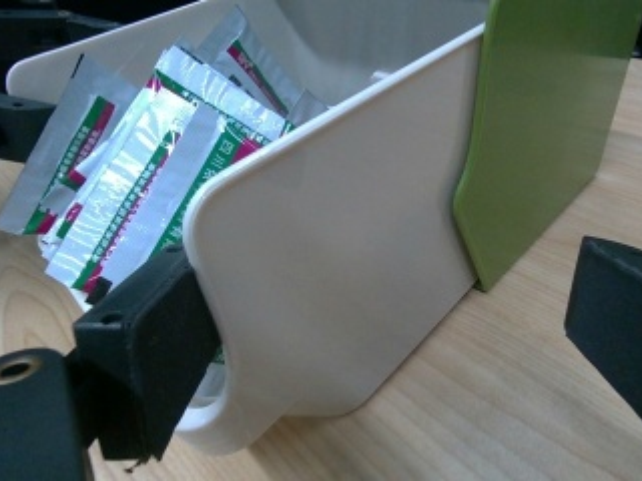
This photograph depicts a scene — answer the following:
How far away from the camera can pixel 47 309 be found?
0.231m

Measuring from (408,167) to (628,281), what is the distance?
0.054 metres

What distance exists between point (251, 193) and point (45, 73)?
132mm

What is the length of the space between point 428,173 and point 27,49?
0.214 m

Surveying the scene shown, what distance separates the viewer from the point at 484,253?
0.541 ft

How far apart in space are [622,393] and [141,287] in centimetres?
8.2

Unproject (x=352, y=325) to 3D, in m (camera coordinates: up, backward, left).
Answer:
(-0.024, -0.124, -0.009)

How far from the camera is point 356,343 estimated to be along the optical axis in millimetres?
131

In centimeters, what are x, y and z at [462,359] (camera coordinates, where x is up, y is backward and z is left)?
(-4.7, -16.7, -5.6)

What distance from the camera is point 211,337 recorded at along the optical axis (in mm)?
87

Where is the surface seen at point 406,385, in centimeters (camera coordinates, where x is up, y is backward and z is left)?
(-5.5, -16.4, -3.3)

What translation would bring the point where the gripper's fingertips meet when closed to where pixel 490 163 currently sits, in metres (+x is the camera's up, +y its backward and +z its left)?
(0.032, -0.027, -0.038)

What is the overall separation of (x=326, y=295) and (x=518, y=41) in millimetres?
90

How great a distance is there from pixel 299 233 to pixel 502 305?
127 mm

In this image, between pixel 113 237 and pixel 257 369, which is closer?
pixel 257 369

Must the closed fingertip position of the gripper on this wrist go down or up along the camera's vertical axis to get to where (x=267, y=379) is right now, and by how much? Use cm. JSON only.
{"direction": "down", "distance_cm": 2.7}

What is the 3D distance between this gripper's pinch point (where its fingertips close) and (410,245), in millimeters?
19

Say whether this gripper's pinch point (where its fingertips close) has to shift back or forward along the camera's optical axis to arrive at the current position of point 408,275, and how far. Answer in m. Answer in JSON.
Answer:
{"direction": "forward", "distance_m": 0.025}

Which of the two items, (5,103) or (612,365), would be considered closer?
(612,365)

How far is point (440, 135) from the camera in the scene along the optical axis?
0.359ft

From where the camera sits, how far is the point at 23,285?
0.820ft

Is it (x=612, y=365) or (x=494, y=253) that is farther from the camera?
(x=494, y=253)

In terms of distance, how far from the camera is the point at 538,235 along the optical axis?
207 millimetres

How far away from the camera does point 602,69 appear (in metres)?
0.180

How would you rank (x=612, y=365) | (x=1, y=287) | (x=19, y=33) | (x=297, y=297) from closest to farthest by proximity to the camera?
(x=612, y=365) → (x=297, y=297) → (x=19, y=33) → (x=1, y=287)

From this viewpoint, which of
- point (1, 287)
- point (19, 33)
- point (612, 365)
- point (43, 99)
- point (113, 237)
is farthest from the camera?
point (1, 287)

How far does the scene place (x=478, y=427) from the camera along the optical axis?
147 millimetres
